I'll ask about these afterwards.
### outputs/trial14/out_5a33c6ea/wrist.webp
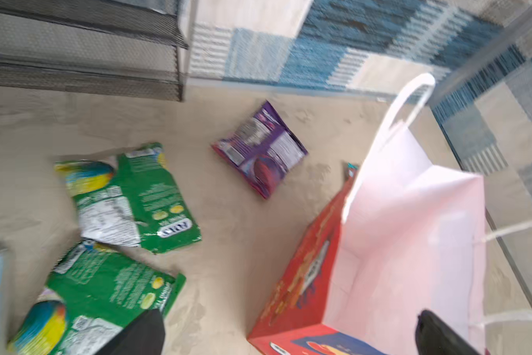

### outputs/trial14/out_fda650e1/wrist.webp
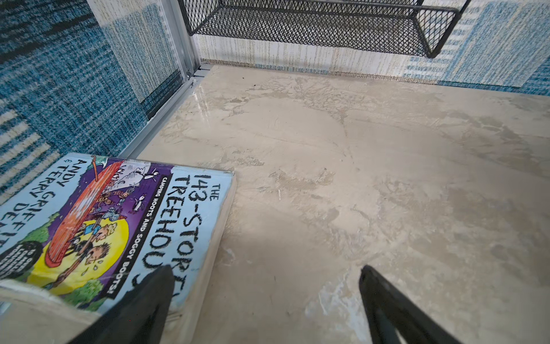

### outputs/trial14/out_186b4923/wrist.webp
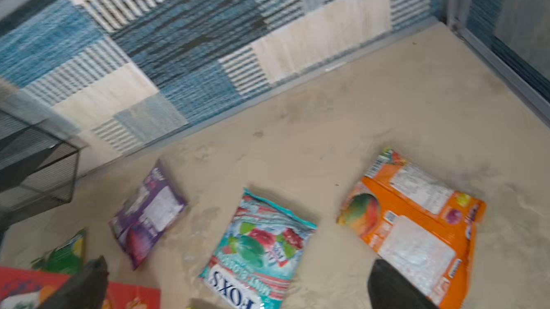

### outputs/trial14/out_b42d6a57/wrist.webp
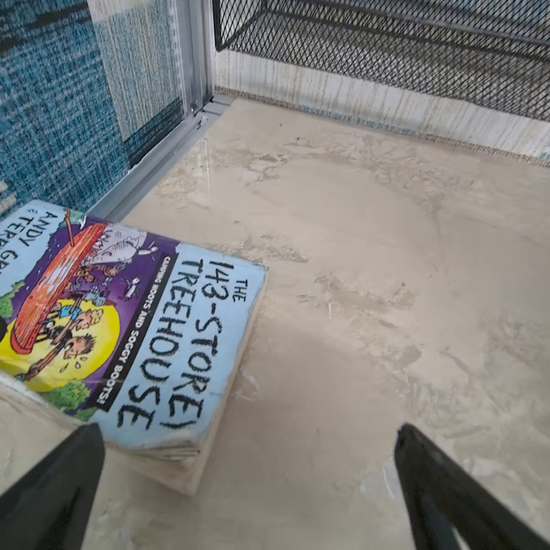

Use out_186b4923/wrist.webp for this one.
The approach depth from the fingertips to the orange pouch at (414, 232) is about 17.3 cm.
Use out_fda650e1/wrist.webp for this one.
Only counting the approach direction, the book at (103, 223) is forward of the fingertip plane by 6.3 cm.
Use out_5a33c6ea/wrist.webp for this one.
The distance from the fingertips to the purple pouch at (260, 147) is 40.3 cm.
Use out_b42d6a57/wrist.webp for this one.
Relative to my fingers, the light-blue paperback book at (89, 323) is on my left.
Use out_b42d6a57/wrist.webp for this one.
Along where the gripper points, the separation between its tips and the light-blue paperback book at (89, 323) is 8.1 cm.
